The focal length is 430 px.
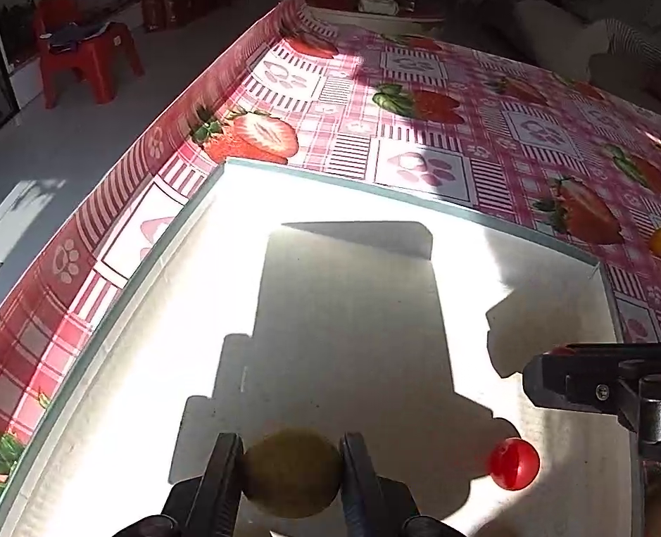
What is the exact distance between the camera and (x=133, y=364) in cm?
15.4

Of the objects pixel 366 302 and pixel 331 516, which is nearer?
pixel 331 516

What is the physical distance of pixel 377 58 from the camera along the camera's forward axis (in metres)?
0.465

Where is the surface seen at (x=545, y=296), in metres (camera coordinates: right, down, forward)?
(0.117, 0.012, 0.216)

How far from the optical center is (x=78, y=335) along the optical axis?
161 millimetres

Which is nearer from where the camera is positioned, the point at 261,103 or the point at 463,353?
the point at 463,353

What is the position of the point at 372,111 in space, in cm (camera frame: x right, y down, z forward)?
(3.7, -13.5, 35.6)

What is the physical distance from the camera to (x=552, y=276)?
0.697 ft

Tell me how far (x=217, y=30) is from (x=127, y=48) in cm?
91.4

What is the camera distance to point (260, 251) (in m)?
0.211

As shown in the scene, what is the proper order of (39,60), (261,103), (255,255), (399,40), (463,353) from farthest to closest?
(39,60), (399,40), (261,103), (255,255), (463,353)

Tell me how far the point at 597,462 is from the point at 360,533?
0.427ft

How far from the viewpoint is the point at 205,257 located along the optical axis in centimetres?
19.8

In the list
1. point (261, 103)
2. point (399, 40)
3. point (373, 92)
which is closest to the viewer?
point (261, 103)

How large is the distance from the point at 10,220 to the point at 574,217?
4.579 feet

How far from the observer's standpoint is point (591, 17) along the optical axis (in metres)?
2.048

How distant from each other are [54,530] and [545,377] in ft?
0.589

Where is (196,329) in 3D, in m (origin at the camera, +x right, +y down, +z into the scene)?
(-0.056, 0.025, 0.176)

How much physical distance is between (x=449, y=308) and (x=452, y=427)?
0.201 ft

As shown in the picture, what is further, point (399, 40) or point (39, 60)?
point (39, 60)

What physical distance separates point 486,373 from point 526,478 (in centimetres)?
5.4

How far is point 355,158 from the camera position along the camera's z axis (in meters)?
0.297

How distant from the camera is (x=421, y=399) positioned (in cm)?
16.6
